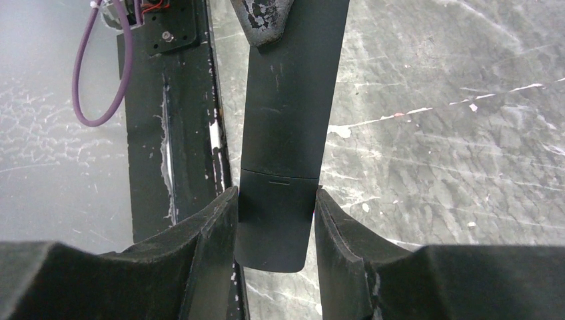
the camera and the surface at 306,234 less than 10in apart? Yes
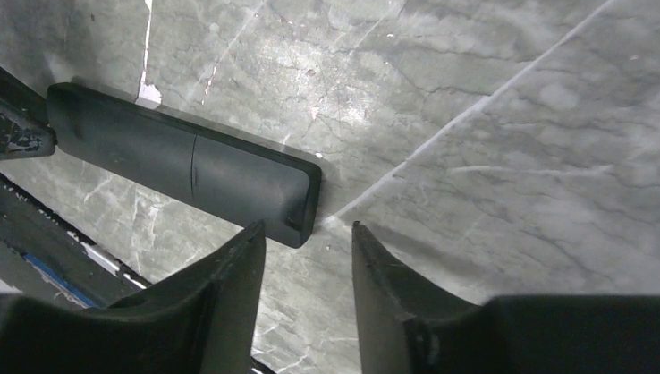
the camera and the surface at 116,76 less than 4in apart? No
